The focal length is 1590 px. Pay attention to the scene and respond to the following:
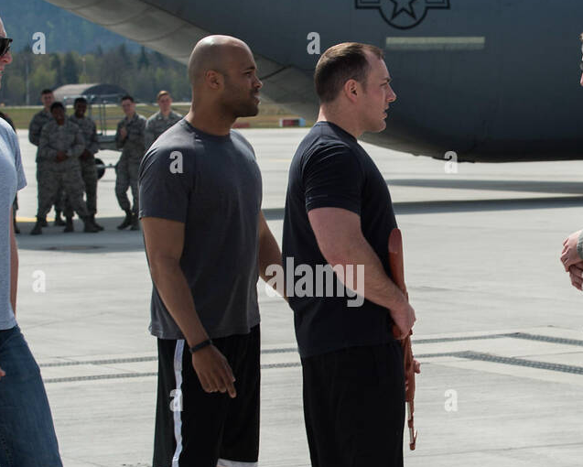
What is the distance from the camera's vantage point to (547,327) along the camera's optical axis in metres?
13.5

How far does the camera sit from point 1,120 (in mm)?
5559

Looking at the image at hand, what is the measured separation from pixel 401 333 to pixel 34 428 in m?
1.29

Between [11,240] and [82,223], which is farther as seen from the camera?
[82,223]

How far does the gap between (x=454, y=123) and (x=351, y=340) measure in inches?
921

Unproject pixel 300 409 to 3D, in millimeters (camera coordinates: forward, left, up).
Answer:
(10132, -58, -1124)

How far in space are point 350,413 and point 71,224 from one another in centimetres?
1982

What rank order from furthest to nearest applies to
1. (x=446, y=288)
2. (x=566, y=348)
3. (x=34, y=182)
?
(x=34, y=182), (x=446, y=288), (x=566, y=348)

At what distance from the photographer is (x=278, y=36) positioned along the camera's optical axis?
2754 centimetres

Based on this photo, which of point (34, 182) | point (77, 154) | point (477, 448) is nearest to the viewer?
point (477, 448)

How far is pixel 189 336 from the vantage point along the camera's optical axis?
5.70 meters

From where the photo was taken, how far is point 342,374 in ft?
17.9

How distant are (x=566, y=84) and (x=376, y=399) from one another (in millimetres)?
23899

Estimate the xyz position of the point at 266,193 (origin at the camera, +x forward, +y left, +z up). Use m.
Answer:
(32.24, 0.50, 0.80)

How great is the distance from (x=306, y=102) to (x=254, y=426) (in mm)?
23017

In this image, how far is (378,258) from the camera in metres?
5.50

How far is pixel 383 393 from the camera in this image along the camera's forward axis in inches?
214

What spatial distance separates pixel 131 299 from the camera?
52.3 feet

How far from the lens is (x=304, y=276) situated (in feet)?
18.3

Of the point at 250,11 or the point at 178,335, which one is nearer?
the point at 178,335

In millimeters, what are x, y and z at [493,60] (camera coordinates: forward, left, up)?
(28172, -3555, 3026)

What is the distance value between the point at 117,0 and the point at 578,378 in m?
17.8

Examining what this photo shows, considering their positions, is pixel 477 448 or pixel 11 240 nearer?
pixel 11 240
